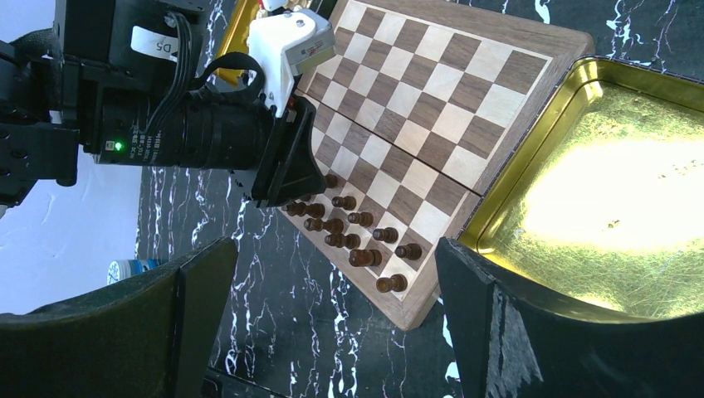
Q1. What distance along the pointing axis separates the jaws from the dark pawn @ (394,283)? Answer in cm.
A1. 7.1 cm

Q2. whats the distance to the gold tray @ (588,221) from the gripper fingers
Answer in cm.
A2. 22.2 cm

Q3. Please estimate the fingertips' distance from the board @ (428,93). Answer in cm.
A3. 24.4 cm

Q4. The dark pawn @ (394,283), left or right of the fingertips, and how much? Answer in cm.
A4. 4.7 cm right

